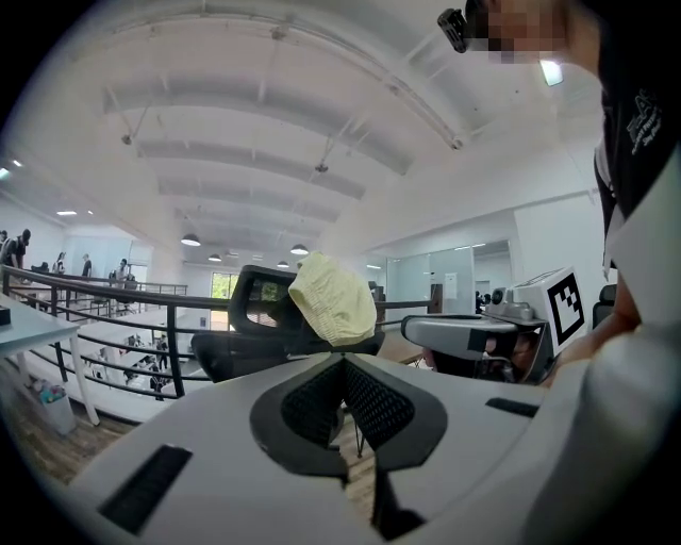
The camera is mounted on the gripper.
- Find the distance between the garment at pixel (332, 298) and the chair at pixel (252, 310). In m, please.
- The distance is about 0.21 m.
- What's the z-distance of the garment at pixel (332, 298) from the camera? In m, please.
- I'd say 0.21 m.
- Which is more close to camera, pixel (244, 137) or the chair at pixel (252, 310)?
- The chair at pixel (252, 310) is nearer the lens.
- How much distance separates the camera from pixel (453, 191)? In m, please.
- The camera is 2.08 m from pixel (453, 191).
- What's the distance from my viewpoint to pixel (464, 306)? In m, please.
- Roughly 3.53 m.
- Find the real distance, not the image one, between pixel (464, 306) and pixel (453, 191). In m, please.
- Approximately 2.96 m.
